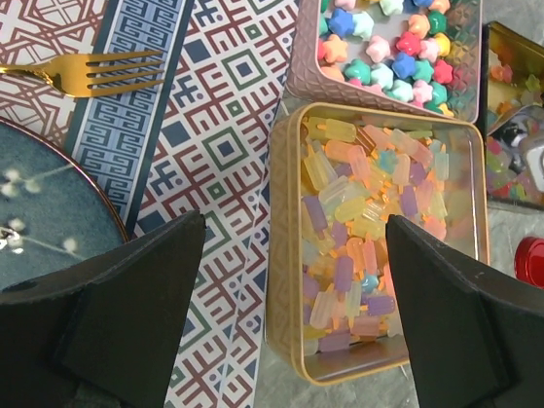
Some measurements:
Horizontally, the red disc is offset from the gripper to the right.
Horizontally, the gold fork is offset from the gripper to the left.
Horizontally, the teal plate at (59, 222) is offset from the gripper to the left.
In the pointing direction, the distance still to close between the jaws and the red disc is 126 mm.
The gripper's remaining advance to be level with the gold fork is 110 mm.
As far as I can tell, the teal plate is 208 mm from the camera.
